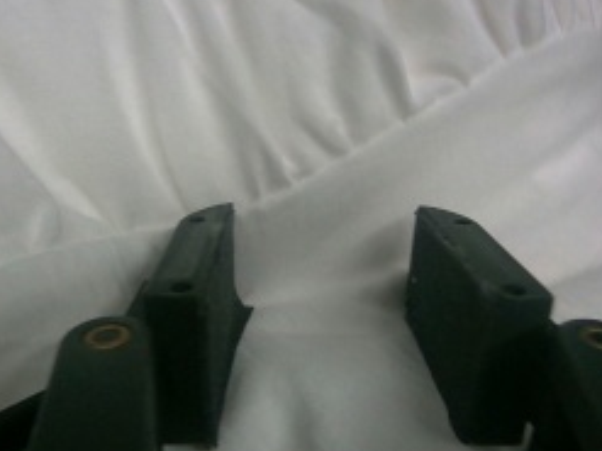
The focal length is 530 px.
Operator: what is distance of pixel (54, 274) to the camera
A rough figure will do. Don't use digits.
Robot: Eleven centimetres.
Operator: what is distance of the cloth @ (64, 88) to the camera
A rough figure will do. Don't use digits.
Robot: Fourteen centimetres.
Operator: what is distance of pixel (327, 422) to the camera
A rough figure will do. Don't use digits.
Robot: Nine centimetres.
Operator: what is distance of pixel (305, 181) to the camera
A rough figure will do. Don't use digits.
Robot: Fourteen centimetres.
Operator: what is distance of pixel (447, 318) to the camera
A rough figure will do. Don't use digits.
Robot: Nine centimetres.
